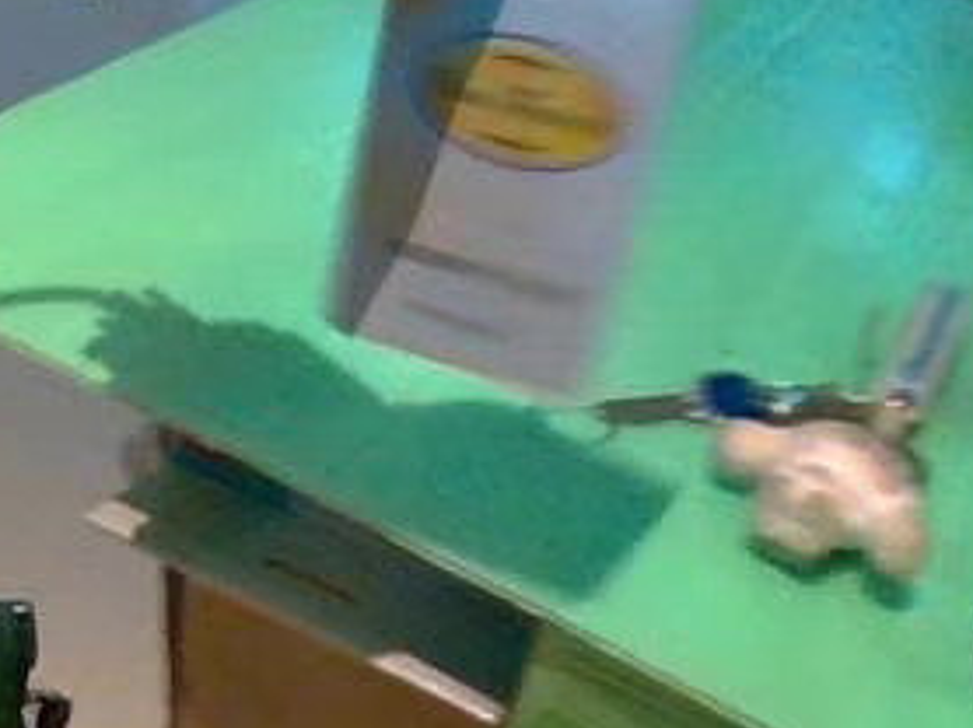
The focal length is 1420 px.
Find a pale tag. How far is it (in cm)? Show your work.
Position in the image: (537, 1)
Opposite edges: (373, 89), (650, 161)
Span in pixels = sqrt((650 - 373)^2 + (161 - 89)^2) = 286 px
Real span ≈ 5.0 cm
Distance = focal length * real span / span in pixels = 1420 * 5.0 / 286 = 24.8 cm
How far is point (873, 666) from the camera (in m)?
0.31
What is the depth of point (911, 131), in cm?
52.1
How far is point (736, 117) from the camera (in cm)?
50.6
